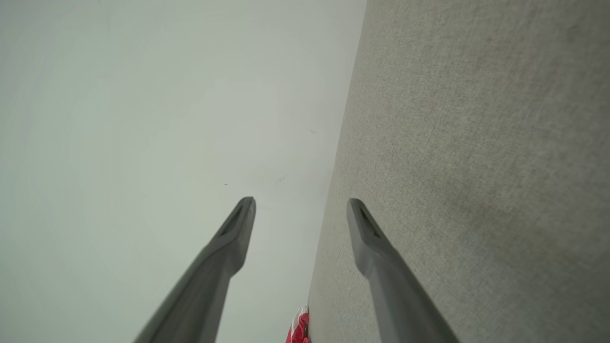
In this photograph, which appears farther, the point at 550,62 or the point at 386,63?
the point at 386,63

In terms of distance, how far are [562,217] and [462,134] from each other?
5.9cm

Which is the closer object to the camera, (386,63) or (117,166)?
(386,63)

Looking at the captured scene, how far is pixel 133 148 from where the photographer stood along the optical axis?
2.091 feet

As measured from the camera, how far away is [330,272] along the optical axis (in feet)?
1.22

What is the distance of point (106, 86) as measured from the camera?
56.4 centimetres

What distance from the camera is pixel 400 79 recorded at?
0.635 ft

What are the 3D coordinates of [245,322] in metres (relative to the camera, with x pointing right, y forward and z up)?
(-0.252, 1.026, -0.669)

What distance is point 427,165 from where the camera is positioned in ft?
0.49

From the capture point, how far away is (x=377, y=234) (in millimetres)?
87

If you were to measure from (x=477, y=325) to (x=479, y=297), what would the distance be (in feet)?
0.04

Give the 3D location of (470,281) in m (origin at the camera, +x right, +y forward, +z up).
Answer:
(0.083, 0.113, -0.055)

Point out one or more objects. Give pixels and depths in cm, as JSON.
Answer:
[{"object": "garment", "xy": [298, 328], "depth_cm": 50.6}]

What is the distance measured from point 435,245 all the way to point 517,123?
0.08 m

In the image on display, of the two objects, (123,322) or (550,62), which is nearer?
(550,62)

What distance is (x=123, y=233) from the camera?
754mm

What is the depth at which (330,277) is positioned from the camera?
36.3 centimetres

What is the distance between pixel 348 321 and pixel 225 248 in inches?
9.89
